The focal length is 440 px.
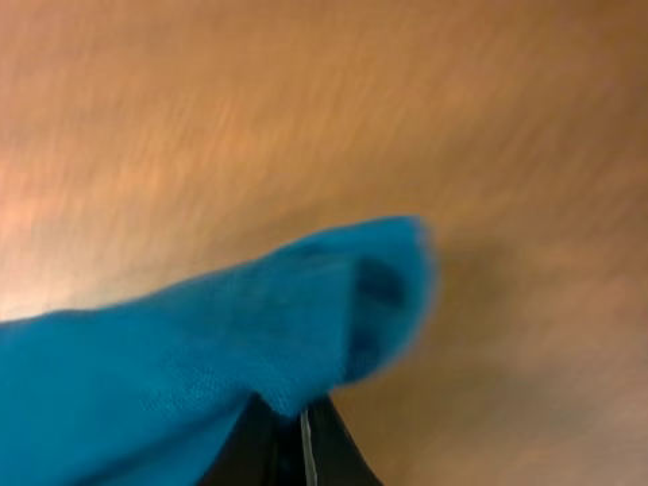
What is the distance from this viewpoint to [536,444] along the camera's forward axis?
132 mm

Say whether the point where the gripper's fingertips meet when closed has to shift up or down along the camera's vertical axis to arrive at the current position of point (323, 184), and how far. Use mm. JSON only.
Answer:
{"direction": "up", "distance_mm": 57}

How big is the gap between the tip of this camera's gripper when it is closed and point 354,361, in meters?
0.052

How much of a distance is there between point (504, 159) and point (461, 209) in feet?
0.082

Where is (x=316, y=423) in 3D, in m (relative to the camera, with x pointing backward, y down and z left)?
(-0.070, 0.029, 0.001)

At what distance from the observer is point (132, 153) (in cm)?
18.1

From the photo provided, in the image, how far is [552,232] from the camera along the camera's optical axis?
15.2 centimetres

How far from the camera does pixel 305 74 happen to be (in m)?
0.184

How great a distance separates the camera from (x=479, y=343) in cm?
14.2

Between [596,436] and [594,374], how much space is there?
1.7 centimetres

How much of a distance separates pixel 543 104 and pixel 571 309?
7.6 cm

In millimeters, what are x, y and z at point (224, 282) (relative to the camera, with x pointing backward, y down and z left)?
(-157, 14, 36)

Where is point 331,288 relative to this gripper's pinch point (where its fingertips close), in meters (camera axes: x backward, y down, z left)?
(-0.057, -0.019, -0.011)

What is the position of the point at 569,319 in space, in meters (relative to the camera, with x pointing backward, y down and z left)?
(-0.142, 0.024, -0.076)

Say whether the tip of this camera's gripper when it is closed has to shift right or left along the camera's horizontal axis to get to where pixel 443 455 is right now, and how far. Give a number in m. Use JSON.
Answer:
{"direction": "right", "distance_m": 0.044}

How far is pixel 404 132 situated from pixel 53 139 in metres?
0.155

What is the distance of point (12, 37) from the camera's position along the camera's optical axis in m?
0.215

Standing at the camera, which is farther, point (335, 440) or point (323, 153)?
point (323, 153)

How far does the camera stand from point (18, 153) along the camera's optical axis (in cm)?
18.9

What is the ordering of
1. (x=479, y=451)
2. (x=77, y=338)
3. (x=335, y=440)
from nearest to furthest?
(x=335, y=440)
(x=479, y=451)
(x=77, y=338)

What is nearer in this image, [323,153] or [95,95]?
[323,153]

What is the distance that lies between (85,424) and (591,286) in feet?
0.569

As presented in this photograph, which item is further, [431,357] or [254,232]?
[254,232]

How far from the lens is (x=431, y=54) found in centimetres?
18.0

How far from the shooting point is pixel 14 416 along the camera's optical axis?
0.484 feet

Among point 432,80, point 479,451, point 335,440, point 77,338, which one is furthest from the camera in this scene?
point 432,80

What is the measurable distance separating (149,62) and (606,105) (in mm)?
189
